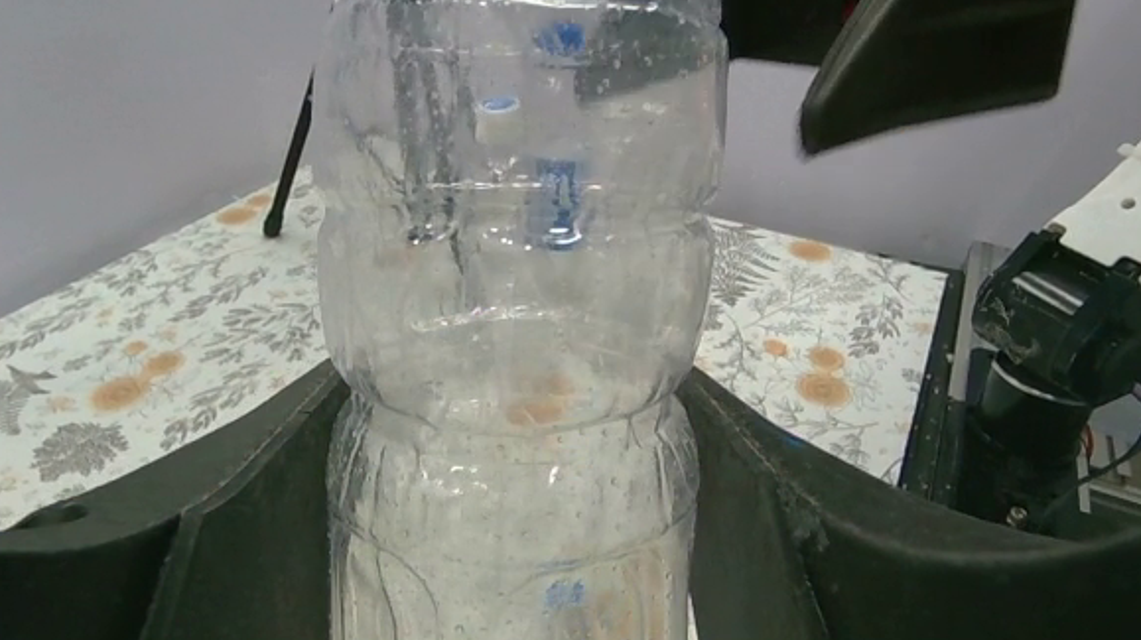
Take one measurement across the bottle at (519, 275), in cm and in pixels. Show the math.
Physical span: about 5.2 cm
Opposite edges: (318, 275), (710, 275)
Span in pixels = 710 - 318 = 392 px
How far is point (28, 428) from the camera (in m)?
0.549
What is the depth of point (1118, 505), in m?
0.482
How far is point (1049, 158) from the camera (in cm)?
69.5
